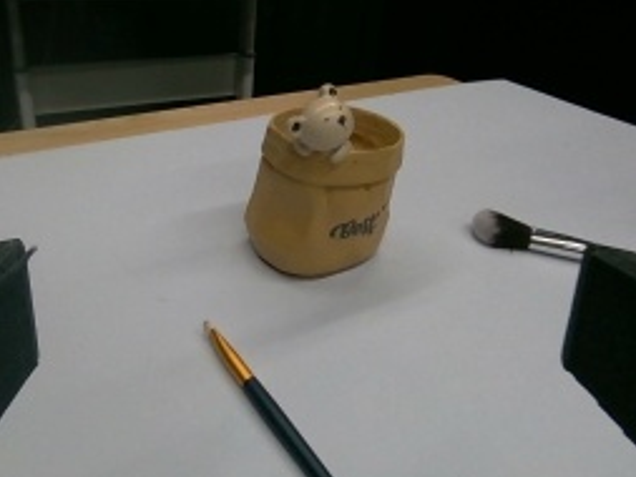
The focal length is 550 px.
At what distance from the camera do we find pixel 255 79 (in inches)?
76.50

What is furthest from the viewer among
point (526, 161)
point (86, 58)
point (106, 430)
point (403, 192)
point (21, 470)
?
point (86, 58)

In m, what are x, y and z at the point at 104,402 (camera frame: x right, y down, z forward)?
(-0.089, 0.069, 0.218)

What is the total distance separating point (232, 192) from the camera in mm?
390

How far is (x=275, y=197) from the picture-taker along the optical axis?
11.71 inches

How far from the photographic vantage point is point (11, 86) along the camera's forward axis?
4.952ft

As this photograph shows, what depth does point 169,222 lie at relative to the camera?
1.129 ft

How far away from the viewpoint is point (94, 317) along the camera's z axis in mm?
259

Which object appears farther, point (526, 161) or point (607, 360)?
point (526, 161)

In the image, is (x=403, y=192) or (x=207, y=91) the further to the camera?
(x=207, y=91)

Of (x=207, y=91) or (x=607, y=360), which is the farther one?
(x=207, y=91)

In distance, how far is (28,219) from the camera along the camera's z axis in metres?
0.323

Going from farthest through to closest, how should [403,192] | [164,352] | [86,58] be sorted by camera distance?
[86,58] > [403,192] > [164,352]

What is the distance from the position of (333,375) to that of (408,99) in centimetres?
44.1

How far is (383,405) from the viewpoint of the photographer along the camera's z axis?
0.243 meters

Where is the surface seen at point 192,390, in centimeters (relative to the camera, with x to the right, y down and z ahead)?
(-5.5, 6.6, 23.2)

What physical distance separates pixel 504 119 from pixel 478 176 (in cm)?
16.3

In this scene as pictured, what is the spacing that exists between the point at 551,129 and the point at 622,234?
0.686 ft

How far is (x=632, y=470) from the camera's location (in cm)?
23.6

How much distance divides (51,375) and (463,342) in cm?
19.8

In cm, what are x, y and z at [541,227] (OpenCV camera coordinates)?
(15.3, -0.8, 40.2)

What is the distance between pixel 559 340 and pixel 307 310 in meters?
0.130

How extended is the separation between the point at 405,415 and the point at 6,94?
1.702 m
